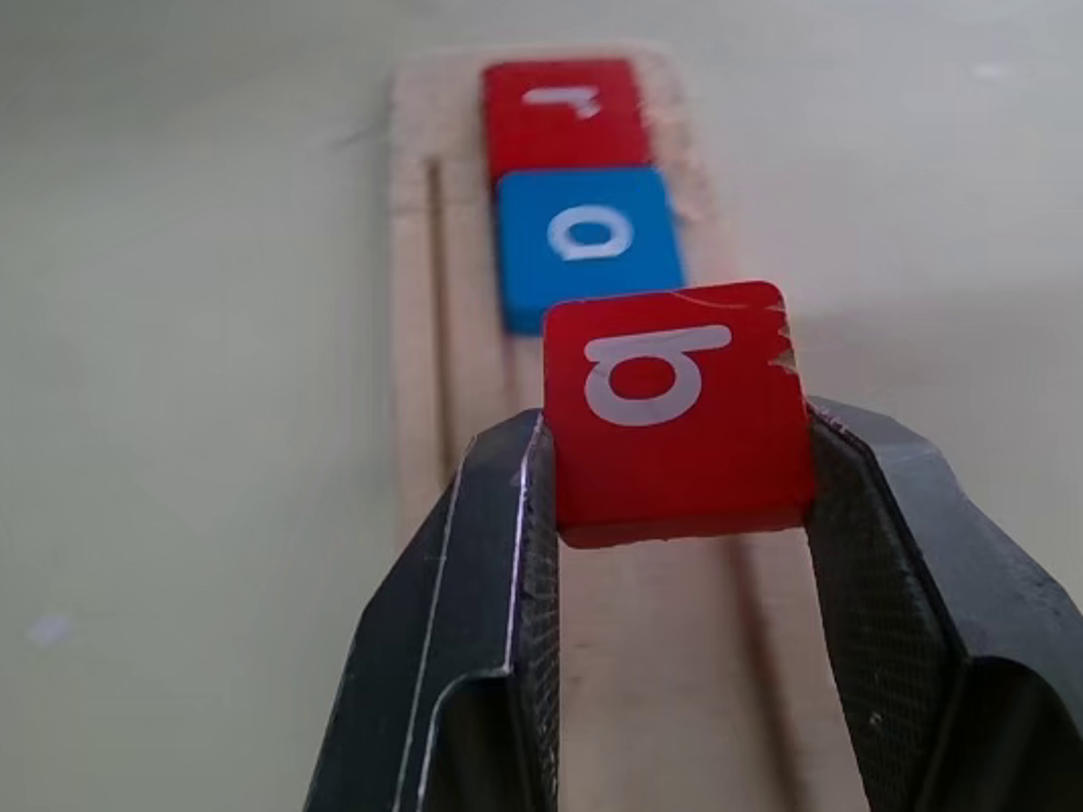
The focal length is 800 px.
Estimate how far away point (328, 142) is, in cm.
16.6
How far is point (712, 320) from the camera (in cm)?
10.0
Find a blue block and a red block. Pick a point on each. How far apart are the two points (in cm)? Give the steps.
Blue block: pixel (580, 233), depth ≈ 14.5 cm
Red block: pixel (673, 390), depth ≈ 9.6 cm
Difference in the image plane ≈ 3.1 cm
Depth difference = 14.5 − 9.6 = 4.9 cm
Distance = √(difference in the image plane² + depth difference²) = √(3.1² + 4.9²) = 5.8 cm
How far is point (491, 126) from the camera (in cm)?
16.1
